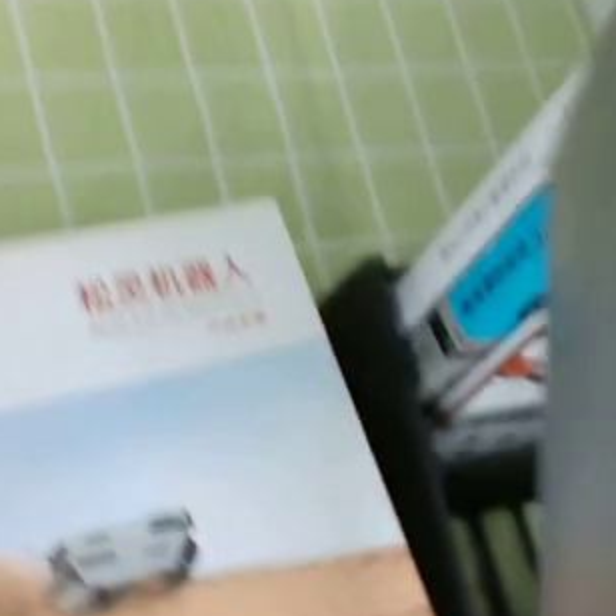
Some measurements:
The longest measurement of the small white car is around 1.9 inches.
To grasp the small white car, the gripper must open about 0.8 inches.
